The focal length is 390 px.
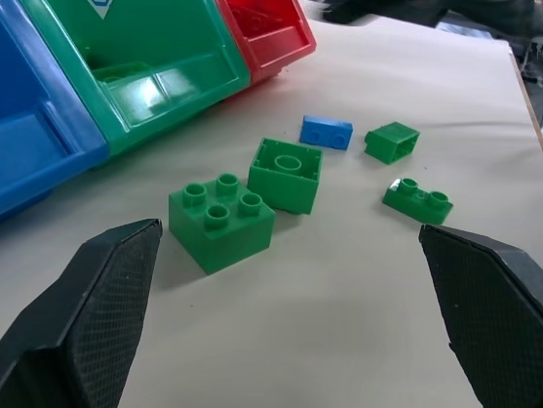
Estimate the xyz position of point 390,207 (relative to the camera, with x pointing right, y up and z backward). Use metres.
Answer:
(0.064, -0.002, -0.209)

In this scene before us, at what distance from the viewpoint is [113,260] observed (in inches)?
2.82

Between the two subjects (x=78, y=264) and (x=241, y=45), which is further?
(x=241, y=45)

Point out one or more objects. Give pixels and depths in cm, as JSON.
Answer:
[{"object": "green squares", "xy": [221, 220], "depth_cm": 14.5}]

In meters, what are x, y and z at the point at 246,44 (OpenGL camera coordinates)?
(-0.017, 0.106, -0.256)

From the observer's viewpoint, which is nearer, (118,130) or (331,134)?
(118,130)

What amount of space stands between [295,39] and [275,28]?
0.02 m

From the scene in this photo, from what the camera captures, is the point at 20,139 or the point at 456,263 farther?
the point at 20,139

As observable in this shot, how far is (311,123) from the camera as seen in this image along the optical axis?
24.7cm

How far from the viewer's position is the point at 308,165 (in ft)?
0.64

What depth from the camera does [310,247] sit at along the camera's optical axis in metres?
0.17

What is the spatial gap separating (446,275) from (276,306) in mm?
70

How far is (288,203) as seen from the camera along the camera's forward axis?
0.609 feet

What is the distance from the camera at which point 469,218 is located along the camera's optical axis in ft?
0.69

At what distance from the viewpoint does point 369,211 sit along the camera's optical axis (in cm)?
20.3

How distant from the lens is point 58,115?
144 millimetres

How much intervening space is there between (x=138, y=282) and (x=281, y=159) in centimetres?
12.0

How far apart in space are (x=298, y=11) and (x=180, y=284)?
0.907 ft
